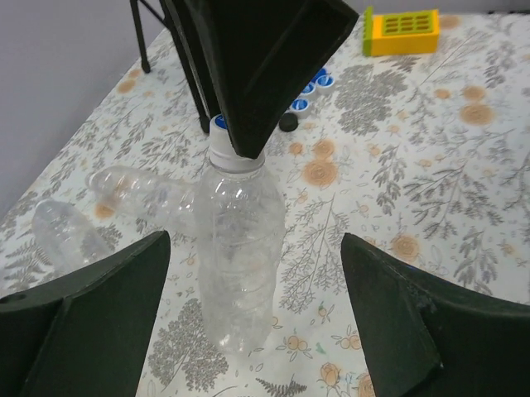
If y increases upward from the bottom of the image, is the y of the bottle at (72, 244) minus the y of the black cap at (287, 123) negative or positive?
Negative.
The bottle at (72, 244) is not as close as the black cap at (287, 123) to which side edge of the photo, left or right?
Right.
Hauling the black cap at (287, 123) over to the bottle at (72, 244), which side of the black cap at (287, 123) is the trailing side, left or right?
Right.
